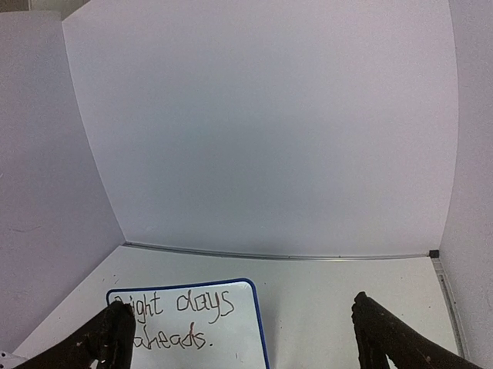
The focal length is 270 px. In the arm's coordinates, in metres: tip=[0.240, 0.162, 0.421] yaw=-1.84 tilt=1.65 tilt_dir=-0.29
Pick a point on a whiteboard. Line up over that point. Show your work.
Whiteboard: at (202, 326)
Spot straight below the gripper: below the picture
Gap right in the picture ≈ -0.125 m
Gap up in the picture ≈ 0.229 m
Picture right, in the arm's axes = (cos(yaw), sin(yaw)) = (cos(-1.84), sin(-1.84)) = (-0.266, -0.964)
Picture up, in the arm's axes = (-sin(yaw), cos(yaw)) = (0.964, -0.266)
Move = gap right × picture right + gap up × picture up = -0.125 × (-0.266, -0.964) + 0.229 × (0.964, -0.266) = (0.254, 0.060) m
Goal = tip + move = (0.240, 0.162) + (0.254, 0.060) = (0.494, 0.222) m
Length of the move = √(0.254² + 0.060²) = 0.261 m
Already lined up (within 0.02 m)? 0.261 ≥ 0.02, so no
